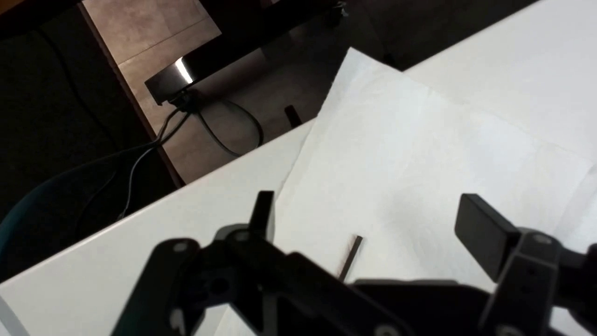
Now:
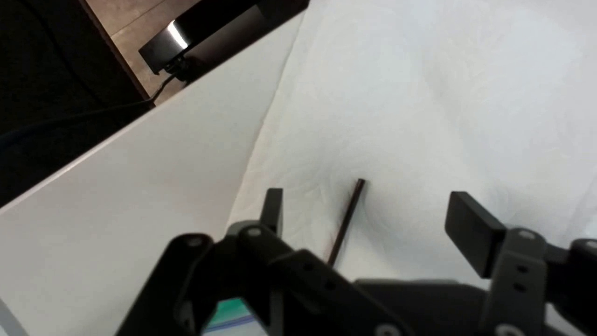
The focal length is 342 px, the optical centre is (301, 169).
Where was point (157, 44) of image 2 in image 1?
[163, 78]
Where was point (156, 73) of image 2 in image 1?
[160, 103]
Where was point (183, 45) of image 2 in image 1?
[189, 80]
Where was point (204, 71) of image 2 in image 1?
[205, 104]
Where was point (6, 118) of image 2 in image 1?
[5, 135]
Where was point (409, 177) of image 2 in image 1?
[397, 237]
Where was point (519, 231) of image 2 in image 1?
on the gripper
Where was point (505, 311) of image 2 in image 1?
on the gripper
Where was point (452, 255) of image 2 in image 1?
hidden
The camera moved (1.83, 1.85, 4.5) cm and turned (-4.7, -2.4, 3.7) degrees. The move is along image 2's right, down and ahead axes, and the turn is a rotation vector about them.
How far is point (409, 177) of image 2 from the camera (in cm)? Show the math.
In image 1: (397, 237)
Lens distortion: small
Without the rotation = (397, 237) rotated by (4.7, 2.4, -3.7) degrees = (415, 202)
Parallax in y = 202 - 177 = 25 px
Pixels from centre = 202 - 169 = 33 px
Depth = (focal length * move down - pixels from centre * move ahead) / parallax = (342 * 1.85 - 33 * 4.5) / 25 = (632.7 - 148.5) / 25 = 484.2 / 25 = 19.4 cm
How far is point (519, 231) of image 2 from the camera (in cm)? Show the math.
In image 1: it moves with the camera, so can't triangulate
Depth by eye ≈ 11.9 cm
